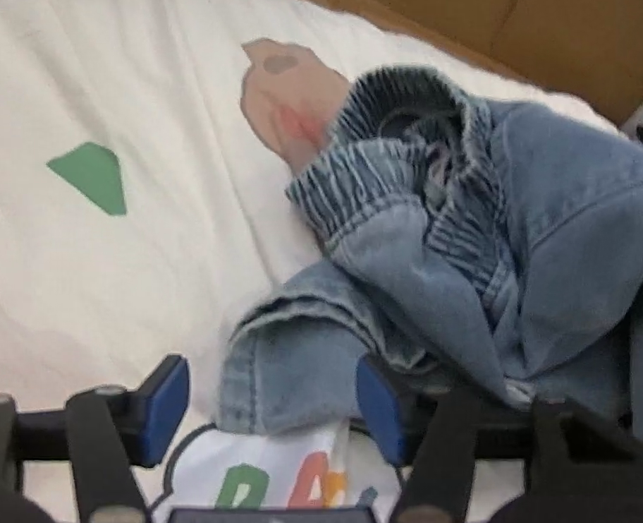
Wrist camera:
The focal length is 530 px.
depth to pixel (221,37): 15 inches
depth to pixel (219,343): 9 inches
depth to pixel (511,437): 4 inches
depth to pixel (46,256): 9 inches
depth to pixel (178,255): 10 inches
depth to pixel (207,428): 8 inches
